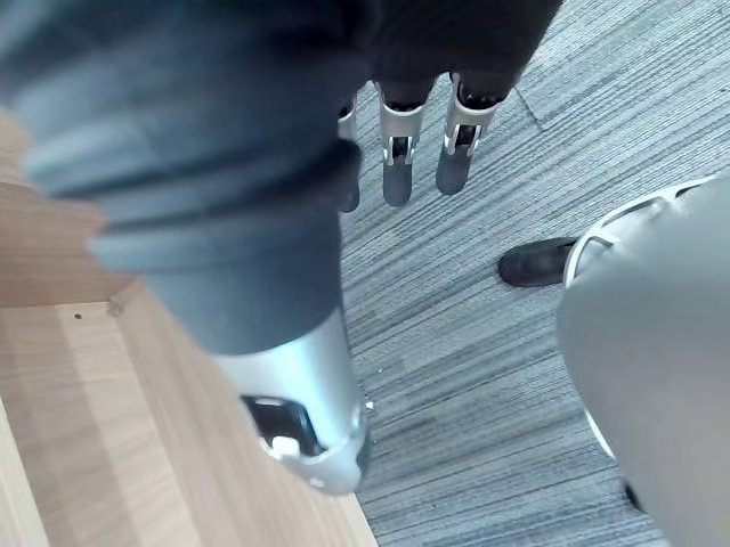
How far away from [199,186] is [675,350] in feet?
0.492

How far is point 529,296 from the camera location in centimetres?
54.5

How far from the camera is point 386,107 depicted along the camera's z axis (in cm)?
12.1

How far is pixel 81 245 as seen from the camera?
0.575 metres

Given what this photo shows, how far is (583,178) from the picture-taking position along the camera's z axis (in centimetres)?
51.3

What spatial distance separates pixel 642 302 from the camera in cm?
13.4

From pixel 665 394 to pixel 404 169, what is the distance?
0.135 metres

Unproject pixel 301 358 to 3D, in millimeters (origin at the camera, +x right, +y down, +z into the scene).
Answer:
(-9, 13, 61)

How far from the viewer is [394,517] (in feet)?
2.109

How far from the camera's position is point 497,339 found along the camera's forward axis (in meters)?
0.565

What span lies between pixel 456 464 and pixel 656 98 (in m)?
0.632

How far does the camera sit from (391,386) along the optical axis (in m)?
0.637

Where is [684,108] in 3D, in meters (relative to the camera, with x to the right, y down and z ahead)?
(0.453, -0.244, 0.463)

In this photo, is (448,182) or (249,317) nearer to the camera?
(249,317)

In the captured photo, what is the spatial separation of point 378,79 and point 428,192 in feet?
1.836

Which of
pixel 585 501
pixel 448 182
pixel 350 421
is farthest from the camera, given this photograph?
pixel 585 501

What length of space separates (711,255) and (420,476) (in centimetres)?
61.4

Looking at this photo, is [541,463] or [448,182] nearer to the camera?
[448,182]

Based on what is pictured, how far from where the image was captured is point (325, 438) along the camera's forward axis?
0.079 meters

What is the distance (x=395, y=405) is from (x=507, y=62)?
2.051ft

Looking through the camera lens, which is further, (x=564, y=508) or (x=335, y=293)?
(x=564, y=508)

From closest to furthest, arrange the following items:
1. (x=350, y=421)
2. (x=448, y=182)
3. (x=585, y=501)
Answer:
(x=350, y=421)
(x=448, y=182)
(x=585, y=501)

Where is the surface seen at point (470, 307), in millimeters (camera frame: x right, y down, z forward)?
(194, 34, 580)
